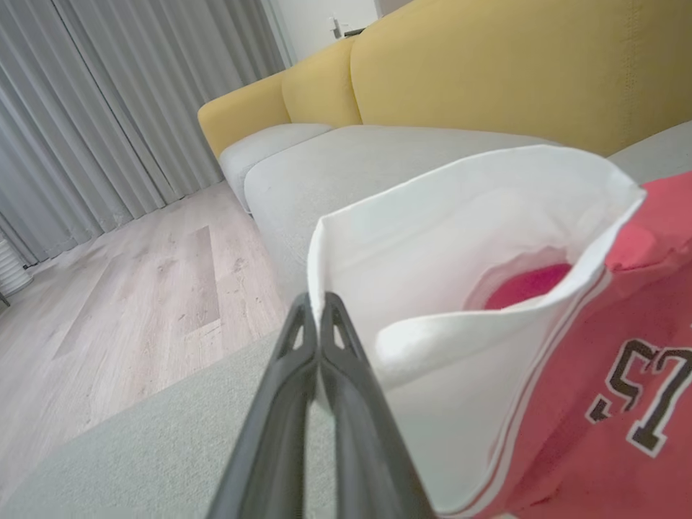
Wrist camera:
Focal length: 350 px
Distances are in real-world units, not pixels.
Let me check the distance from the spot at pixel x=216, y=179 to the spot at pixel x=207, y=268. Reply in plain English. Straight line: 208 cm.
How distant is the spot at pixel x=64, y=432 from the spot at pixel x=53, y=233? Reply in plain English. It's about 291 cm.
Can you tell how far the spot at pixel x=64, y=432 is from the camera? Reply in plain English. Close to 89 cm.
